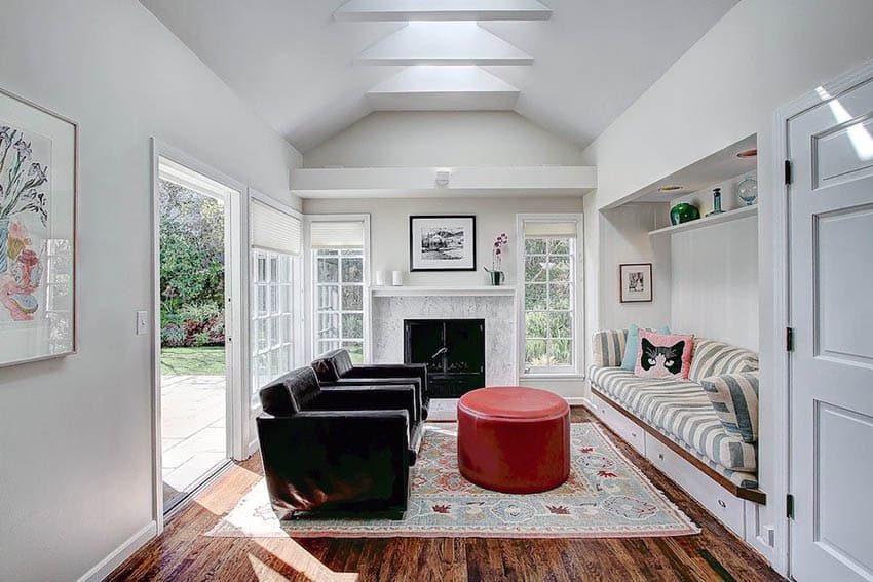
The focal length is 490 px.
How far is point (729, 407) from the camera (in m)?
2.436
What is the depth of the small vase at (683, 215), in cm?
427.0
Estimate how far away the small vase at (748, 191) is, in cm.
346.9
